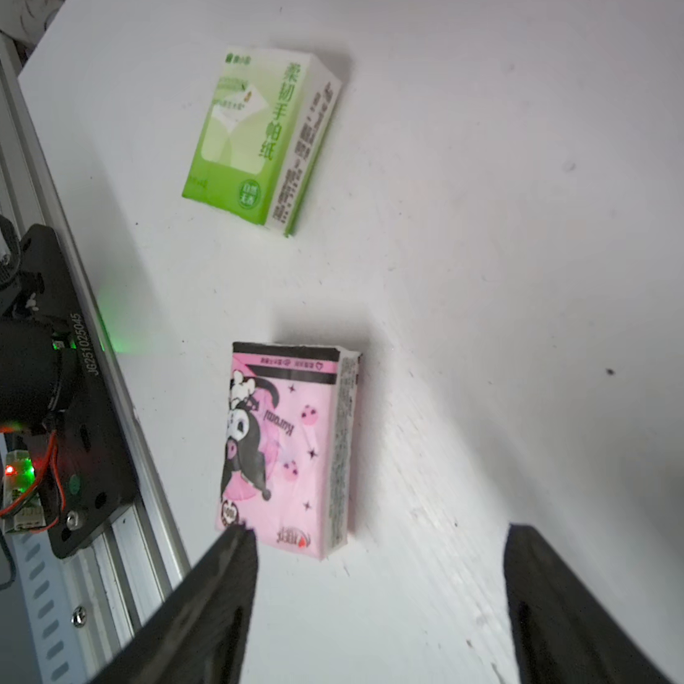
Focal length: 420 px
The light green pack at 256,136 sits 0.180 m from the camera.
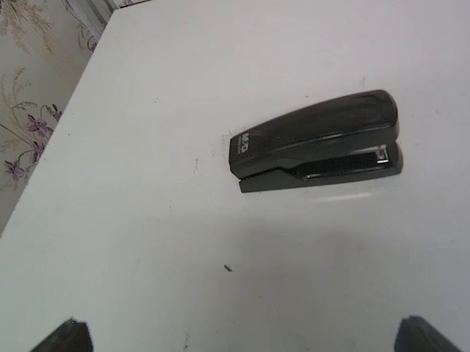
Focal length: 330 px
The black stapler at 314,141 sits 0.185 m from the camera.
